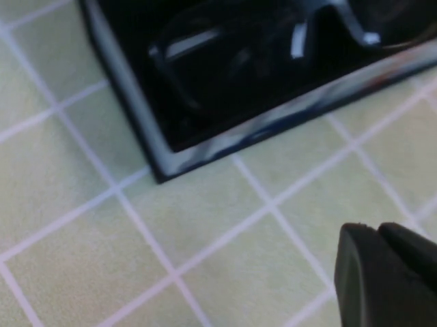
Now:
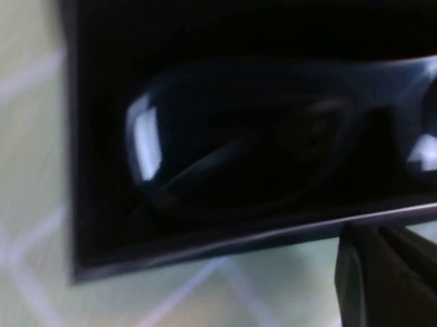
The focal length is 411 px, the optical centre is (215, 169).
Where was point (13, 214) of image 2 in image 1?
[68, 77]
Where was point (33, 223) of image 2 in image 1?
[82, 85]
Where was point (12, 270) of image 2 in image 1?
[65, 117]
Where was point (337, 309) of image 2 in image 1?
[311, 175]
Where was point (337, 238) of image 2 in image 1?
[317, 123]
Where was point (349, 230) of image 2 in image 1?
on the gripper
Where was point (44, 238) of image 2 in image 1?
[89, 97]
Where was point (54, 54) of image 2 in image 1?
out of view
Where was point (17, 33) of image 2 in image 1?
out of view
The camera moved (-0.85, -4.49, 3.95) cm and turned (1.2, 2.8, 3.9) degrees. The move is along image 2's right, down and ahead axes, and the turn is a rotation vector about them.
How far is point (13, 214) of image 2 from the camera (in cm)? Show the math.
Same point in image 1: (68, 77)
Lens distortion: small
With the camera's turn undone = (68, 77) rotated by (-1.2, -2.8, -3.9) degrees = (40, 95)
Disparity in y = 95 − 214 = -119 px
Pixels from centre = 95 − 169 = -74 px
Depth = (focal length × move down − pixels from centre × move ahead) / disparity = (411 × (-4.49) − (-74) × 3.95) / (-119) = (-1845.39 − (-292.3)) / (-119) = -1553.09 / (-119) = 13.1 cm
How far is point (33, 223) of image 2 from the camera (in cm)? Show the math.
Same point in image 1: (82, 85)
Lens distortion: small
With the camera's turn undone = (82, 85) rotated by (-1.2, -2.8, -3.9) degrees = (55, 103)
Disparity in y = 103 − 223 = -120 px
Pixels from centre = 103 − 169 = -66 px
Depth = (focal length × move down − pixels from centre × move ahead) / disparity = (411 × (-4.49) − (-66) × 3.95) / (-120) = (-1845.39 − (-260.7)) / (-120) = -1584.69 / (-120) = 13.2 cm
